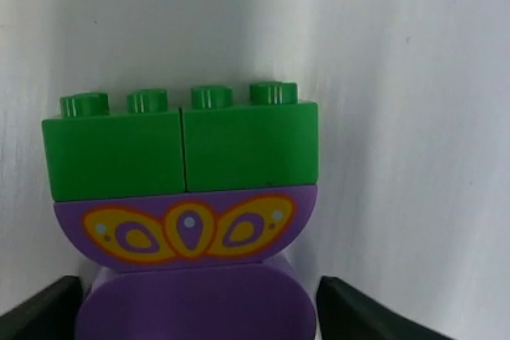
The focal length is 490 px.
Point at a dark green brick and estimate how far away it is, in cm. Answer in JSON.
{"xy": [104, 154], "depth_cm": 11.2}
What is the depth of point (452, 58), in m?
0.140
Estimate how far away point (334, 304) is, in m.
0.131
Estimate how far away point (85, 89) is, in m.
0.137
